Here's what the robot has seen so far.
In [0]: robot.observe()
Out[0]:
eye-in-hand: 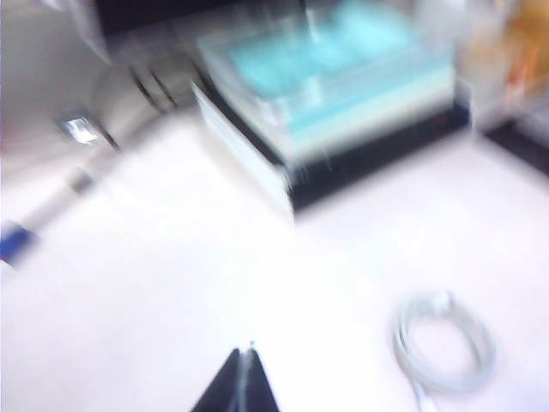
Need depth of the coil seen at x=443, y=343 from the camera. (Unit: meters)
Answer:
Its depth is about 0.325 m.
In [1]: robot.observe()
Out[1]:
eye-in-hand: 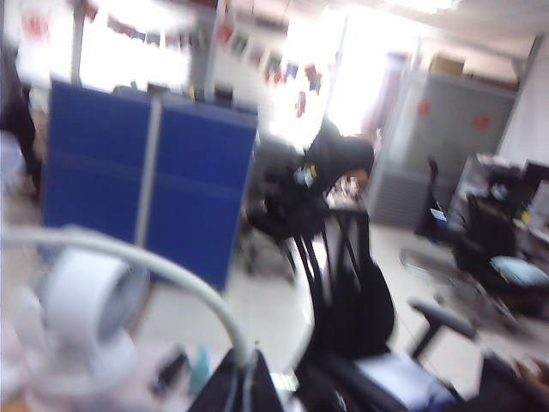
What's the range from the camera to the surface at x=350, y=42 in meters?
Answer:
3.824 m, roughly.
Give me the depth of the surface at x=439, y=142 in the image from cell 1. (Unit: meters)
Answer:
Looks like 4.245 m.
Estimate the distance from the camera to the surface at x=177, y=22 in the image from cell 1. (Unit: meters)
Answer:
It's about 3.421 m away.
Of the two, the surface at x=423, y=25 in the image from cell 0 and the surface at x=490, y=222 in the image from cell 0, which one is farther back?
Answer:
The surface at x=423, y=25 in the image from cell 0 is farther.
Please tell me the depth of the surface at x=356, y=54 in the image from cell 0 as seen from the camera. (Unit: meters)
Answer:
Looks like 0.456 m.
